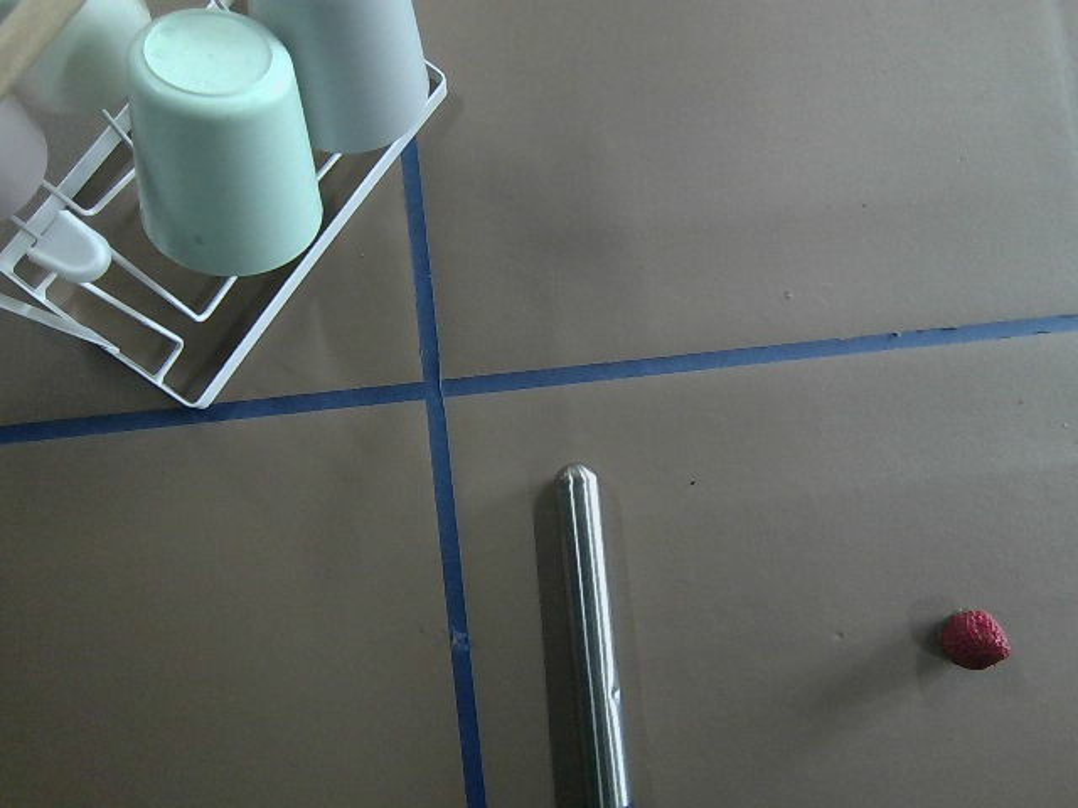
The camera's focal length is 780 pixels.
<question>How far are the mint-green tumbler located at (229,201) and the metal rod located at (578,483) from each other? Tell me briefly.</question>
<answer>Roughly 21.3 centimetres.</answer>
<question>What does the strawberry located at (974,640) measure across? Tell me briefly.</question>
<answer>I'd estimate 3.1 centimetres.</answer>
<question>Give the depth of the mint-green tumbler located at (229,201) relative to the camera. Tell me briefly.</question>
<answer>About 30.5 centimetres from the camera.</answer>
